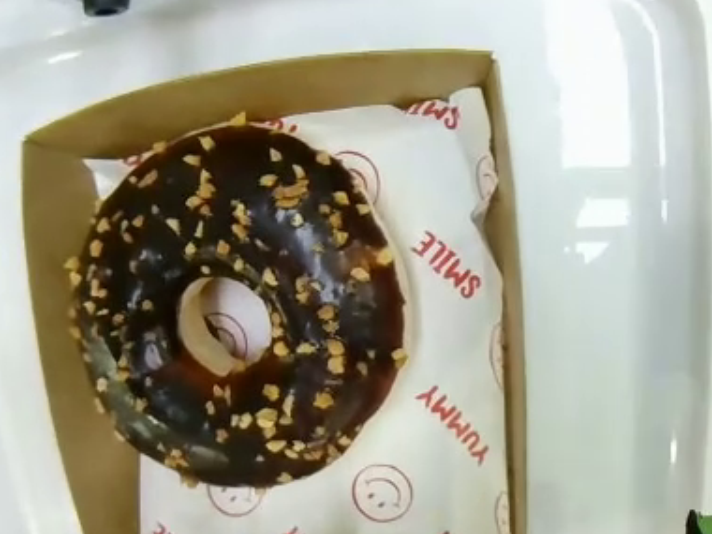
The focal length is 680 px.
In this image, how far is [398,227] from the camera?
0.590 ft

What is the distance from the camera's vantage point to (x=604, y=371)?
175 millimetres

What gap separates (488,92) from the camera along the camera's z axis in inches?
6.20

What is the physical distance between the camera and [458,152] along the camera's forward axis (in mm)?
169

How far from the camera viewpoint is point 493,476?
0.596 feet

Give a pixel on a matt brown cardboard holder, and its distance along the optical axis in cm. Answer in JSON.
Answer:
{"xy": [98, 499], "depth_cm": 19.0}

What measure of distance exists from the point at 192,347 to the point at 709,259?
13.4 centimetres

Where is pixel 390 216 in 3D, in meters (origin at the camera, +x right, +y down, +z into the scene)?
(0.009, -0.013, 0.179)

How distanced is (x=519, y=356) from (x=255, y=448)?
0.227ft

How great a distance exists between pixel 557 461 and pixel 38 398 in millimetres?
180

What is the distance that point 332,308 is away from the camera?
0.511 ft

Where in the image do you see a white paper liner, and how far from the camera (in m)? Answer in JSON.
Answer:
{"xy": [445, 349], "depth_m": 0.181}

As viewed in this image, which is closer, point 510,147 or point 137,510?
point 510,147

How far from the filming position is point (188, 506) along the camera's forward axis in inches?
7.94

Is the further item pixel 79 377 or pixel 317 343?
pixel 79 377

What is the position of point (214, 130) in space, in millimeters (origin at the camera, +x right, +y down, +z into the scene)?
(-37, -36, 172)

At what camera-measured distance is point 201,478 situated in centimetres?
17.0

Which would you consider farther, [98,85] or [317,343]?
[98,85]

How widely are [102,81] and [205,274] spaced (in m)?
0.083
